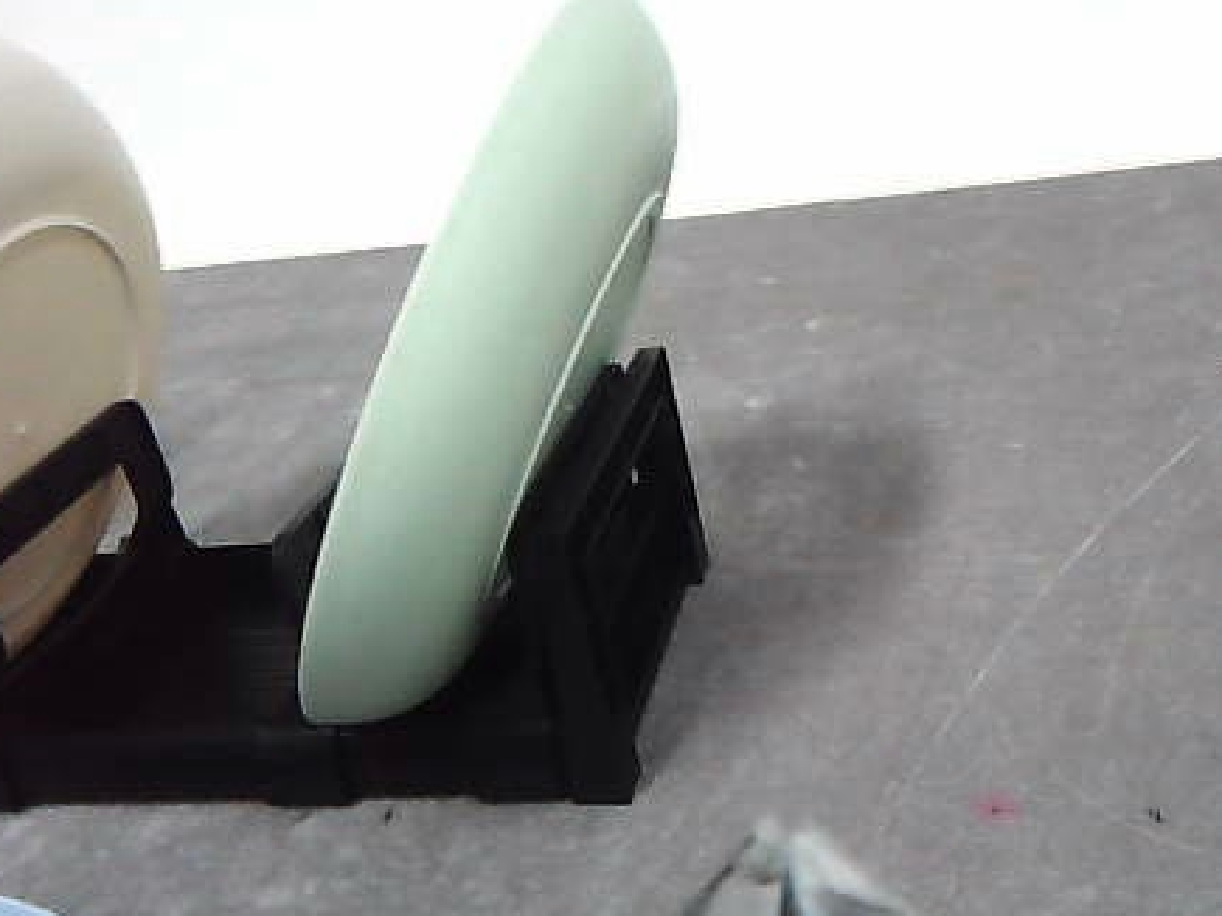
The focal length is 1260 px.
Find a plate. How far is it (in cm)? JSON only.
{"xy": [521, 299], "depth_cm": 24.3}
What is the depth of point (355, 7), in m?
0.713
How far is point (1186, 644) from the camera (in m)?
0.348
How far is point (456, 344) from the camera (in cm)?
23.5
